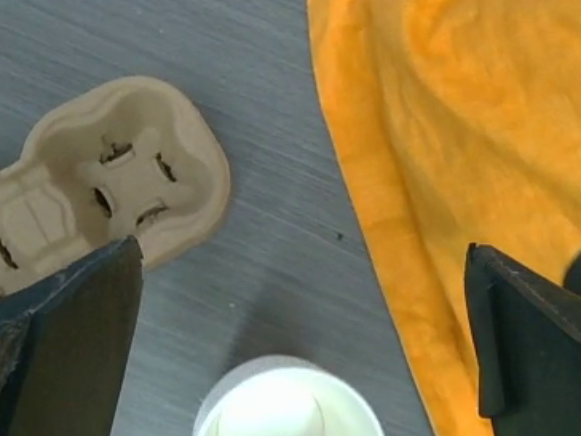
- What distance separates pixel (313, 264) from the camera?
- 43.8 cm
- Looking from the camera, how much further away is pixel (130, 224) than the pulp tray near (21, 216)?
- 5.3 cm
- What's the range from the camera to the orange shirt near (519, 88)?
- 31.1 cm
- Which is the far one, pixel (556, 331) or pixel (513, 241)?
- Pixel (513, 241)
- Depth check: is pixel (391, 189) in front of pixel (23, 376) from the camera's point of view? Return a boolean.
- False
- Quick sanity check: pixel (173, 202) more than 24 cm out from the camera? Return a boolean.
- True
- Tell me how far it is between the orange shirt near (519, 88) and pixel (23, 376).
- 28.3 cm
